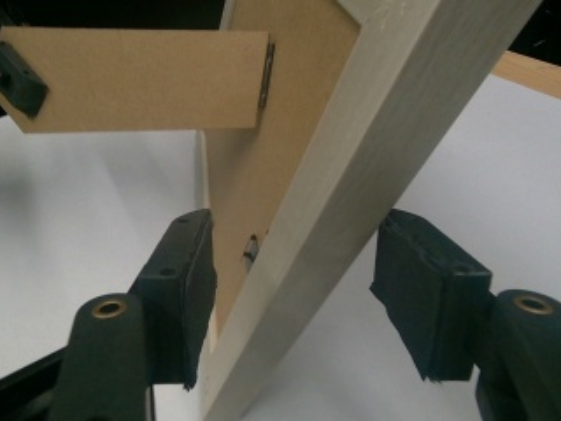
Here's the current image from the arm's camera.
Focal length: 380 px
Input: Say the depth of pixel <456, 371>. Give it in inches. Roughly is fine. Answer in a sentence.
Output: The estimated depth of pixel <456, 371> from the camera is 3in.
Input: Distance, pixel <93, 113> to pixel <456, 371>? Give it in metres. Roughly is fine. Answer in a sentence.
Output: In the real scene, pixel <93, 113> and pixel <456, 371> are separated by 0.21m, point to point.
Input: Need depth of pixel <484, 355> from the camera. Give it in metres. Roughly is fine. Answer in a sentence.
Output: From where the picture was taken, pixel <484, 355> is about 0.07m away.
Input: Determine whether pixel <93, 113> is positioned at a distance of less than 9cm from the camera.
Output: no
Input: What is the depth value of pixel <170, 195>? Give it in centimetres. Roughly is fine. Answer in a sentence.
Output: From the viewpoint of this photo, pixel <170, 195> is 31cm away.
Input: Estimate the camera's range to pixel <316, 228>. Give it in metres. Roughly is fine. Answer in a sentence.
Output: Seen from the camera, pixel <316, 228> lies at a depth of 0.08m.
